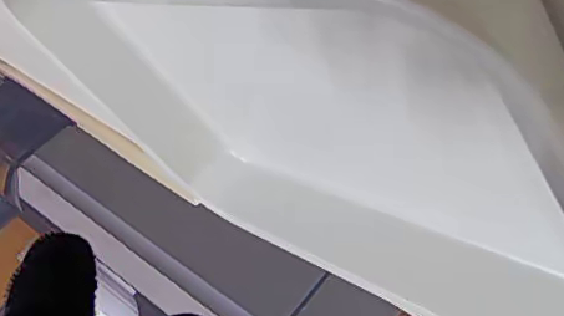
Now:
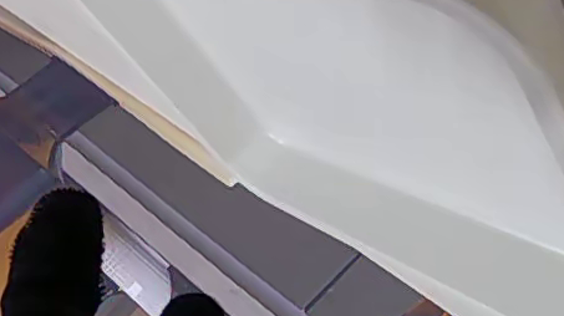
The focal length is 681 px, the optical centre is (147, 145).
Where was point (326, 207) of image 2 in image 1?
[295, 227]
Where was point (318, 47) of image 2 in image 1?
[275, 62]
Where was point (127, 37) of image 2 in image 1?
[72, 59]
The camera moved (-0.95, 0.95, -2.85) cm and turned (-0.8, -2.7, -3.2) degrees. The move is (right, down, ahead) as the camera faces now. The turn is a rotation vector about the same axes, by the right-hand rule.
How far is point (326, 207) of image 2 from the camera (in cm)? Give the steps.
Match in image 1: (295, 227)
Lens distortion: small
With the camera's turn undone = (295, 227) rotated by (0.8, 2.7, 3.2) degrees = (324, 227)
Shift in y = 227 − 207 = 20 px
Pixels from centre = 227 − 145 = 82 px
Depth = (focal length × move down − pixels from centre × move ahead) ÷ shift = (681 × 0.95 − 82 × (-2.85)) ÷ 20 = (646.95 − (-233.7)) ÷ 20 = 880.65 ÷ 20 = 44.0 cm
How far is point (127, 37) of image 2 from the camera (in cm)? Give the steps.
Match in image 1: (72, 59)
Lens distortion: small
With the camera's turn undone = (72, 59) rotated by (0.8, 2.7, 3.2) degrees = (109, 47)
Shift in x = 109 − 127 = -18 px
Pixels from centre = 109 − 147 = -38 px
Depth = (focal length × move right − pixels from centre × move ahead) ÷ shift = (681 × (-0.95) − (-38) × (-2.85)) ÷ (-18) = (-646.95 − 108.3) ÷ (-18) = -755.25 ÷ (-18) = 42.0 cm
